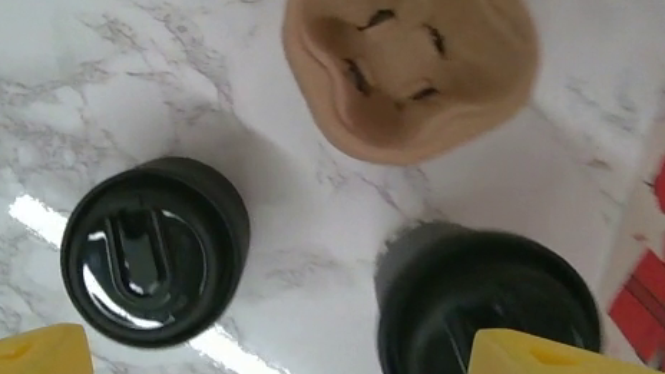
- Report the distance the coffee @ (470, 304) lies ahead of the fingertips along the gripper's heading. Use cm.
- ~9 centimetres
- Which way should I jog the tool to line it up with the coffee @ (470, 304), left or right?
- right
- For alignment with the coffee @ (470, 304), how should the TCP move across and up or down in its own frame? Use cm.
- right 7 centimetres, down 7 centimetres
